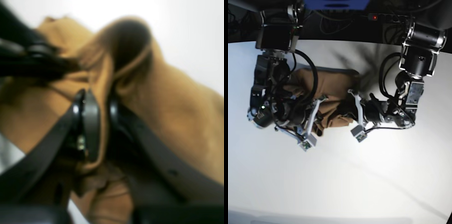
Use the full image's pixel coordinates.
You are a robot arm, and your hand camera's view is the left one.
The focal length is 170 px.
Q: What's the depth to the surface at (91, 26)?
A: 18.8 cm
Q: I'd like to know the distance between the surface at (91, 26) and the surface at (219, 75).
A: 14.3 cm
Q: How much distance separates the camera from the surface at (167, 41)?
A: 17.6 cm
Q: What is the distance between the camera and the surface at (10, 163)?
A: 21.6 cm
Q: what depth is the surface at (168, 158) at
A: 6.5 cm
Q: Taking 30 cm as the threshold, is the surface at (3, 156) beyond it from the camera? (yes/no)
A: No
